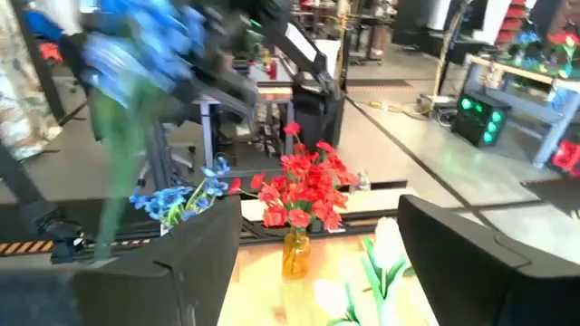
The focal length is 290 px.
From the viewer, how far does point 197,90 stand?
280mm

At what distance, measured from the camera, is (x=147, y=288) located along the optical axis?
54 mm

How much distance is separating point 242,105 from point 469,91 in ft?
13.06

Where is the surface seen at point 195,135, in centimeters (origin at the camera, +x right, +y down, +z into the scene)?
(-93.8, -25.1, 295.4)

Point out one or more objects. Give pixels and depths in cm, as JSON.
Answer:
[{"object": "yellow vase", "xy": [294, 252], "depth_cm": 65.3}]

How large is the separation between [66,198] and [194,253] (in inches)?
100.34

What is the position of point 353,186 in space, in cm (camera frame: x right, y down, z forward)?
(19.8, 8.1, 89.6)

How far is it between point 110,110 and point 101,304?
238 mm

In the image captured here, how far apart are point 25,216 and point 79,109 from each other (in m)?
3.60

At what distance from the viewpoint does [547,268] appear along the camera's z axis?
0.191 ft

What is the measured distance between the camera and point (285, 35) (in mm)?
407

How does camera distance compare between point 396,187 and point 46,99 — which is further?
point 46,99

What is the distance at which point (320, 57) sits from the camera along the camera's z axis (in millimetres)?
512

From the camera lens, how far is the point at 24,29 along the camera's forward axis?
8.661ft

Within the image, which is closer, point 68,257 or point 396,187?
point 68,257

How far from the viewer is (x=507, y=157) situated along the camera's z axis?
318.3 cm

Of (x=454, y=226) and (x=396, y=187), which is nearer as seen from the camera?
(x=454, y=226)

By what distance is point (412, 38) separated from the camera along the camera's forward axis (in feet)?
18.24
